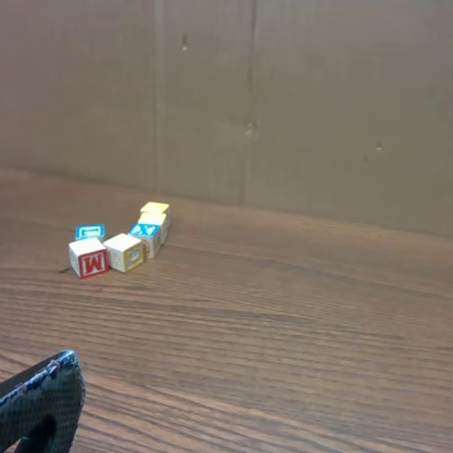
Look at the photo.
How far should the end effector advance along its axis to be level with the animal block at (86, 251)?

About 30.6 cm.

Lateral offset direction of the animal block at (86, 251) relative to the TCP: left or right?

Left.

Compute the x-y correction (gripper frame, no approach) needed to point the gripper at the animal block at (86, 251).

Left by 20.4 cm; down by 13.3 cm.

